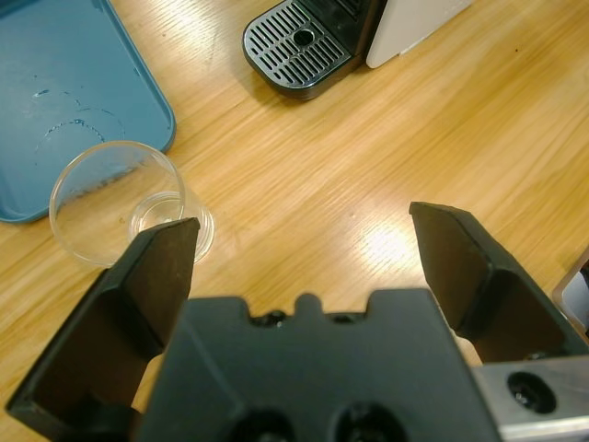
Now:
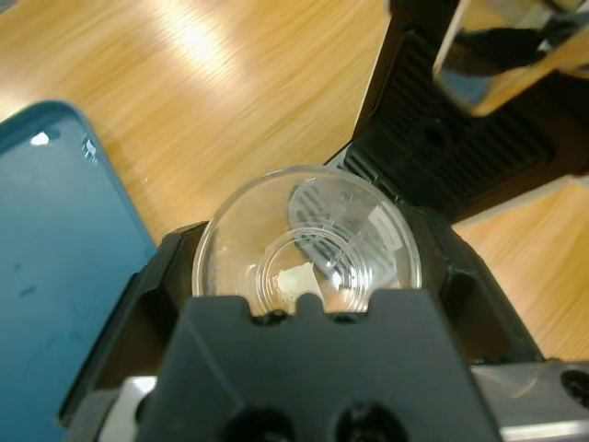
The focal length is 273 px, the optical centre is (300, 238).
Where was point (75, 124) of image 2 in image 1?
out of view
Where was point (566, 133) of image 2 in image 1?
out of view
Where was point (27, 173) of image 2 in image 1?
[49, 17]
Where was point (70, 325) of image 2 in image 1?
[75, 116]
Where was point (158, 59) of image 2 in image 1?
out of view
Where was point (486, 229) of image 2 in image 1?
[392, 76]
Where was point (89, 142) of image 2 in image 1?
out of view
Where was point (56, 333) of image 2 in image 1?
[63, 122]
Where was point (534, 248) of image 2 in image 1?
[426, 91]
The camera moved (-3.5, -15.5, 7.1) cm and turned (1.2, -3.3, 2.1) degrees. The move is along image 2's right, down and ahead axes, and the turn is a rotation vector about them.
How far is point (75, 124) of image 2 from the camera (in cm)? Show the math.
Match in image 1: out of view, so can't triangulate
Depth by eye ≈ 20.9 cm
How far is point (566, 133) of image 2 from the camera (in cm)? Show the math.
Match in image 1: out of view, so can't triangulate
Depth by eye ≈ 8.3 cm
